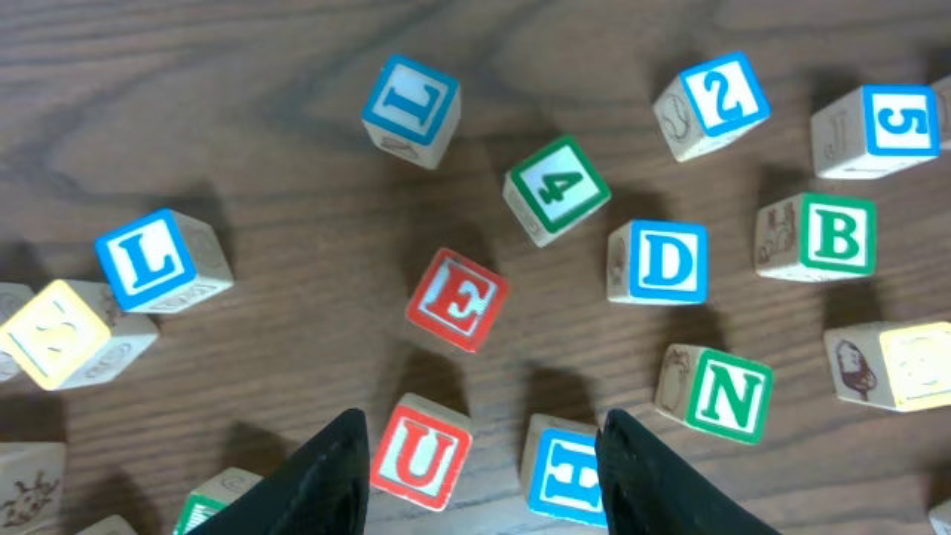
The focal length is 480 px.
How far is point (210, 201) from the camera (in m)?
0.21
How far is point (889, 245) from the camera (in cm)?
21.9
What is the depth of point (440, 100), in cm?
18.8
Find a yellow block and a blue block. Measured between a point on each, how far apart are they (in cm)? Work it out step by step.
Yellow block: pixel (54, 333), depth ≈ 17.2 cm
Blue block: pixel (669, 242), depth ≈ 18.4 cm
Difference across the image ≈ 22.8 cm
Depth difference = 18.4 - 17.2 = 1.2 cm
Straight-line distance = sqrt(difference across the image^2 + depth difference^2) = sqrt(22.8^2 + 1.2^2) = 22.8 cm
